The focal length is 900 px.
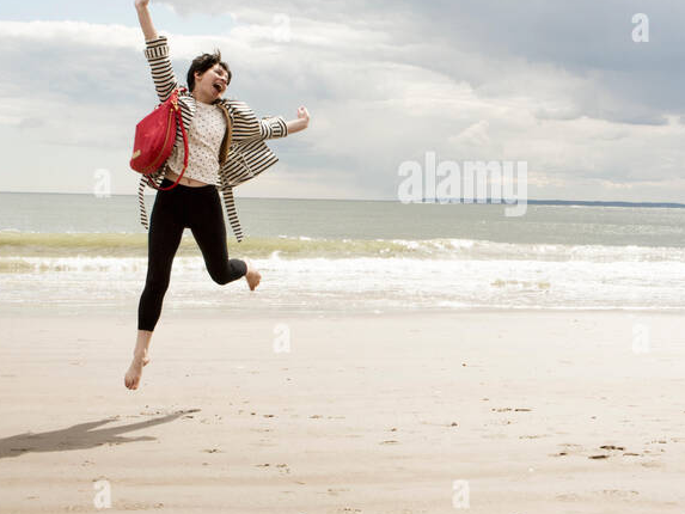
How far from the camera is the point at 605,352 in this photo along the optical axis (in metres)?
8.14

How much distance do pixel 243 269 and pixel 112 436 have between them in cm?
172

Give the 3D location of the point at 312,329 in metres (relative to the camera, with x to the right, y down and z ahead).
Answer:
(-0.30, 0.79, 9.99)

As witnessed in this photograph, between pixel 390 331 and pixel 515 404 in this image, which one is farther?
pixel 390 331

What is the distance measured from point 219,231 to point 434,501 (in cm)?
302

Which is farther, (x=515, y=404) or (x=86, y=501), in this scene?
(x=515, y=404)

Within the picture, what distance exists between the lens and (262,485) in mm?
4215

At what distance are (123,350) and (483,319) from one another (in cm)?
436

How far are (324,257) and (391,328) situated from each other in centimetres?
1540

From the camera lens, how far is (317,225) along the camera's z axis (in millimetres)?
65603

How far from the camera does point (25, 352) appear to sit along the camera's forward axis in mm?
8501

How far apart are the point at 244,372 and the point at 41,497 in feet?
10.6

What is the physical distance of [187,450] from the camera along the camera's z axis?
16.2ft

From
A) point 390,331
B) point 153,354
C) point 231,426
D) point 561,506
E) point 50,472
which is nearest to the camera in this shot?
point 561,506

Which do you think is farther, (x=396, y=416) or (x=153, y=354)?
(x=153, y=354)

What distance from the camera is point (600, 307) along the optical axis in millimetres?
12340

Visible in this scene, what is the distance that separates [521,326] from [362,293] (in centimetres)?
479

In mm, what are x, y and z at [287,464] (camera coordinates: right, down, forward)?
(-261, 1034, 4573)

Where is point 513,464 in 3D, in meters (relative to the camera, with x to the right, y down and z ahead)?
(0.86, 1.04, 4.46)

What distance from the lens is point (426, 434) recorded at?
16.9 ft

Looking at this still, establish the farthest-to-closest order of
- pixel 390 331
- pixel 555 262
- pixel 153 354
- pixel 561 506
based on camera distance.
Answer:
pixel 555 262, pixel 390 331, pixel 153 354, pixel 561 506

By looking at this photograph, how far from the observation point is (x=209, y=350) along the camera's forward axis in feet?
27.7

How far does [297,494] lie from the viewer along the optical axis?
160 inches
